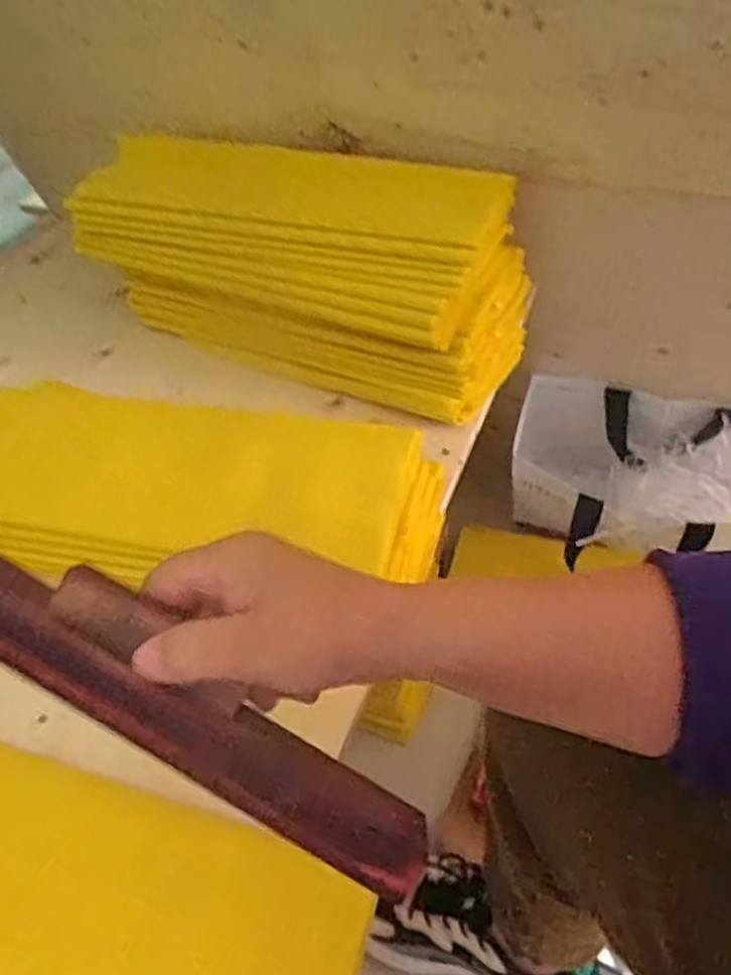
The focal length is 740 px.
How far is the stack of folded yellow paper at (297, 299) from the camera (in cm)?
67.8
